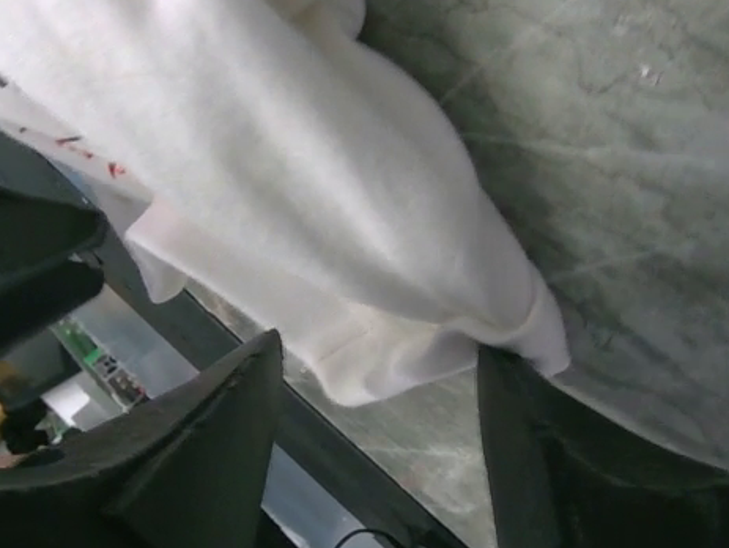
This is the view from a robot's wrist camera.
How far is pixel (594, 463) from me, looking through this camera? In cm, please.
About 7.2 cm
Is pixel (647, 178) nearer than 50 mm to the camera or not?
No
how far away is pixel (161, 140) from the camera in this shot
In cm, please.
About 9.9 cm
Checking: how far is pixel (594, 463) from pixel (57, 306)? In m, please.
About 0.249 m
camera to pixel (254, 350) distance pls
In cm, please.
About 13.0 cm
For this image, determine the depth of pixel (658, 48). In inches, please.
About 3.1 in
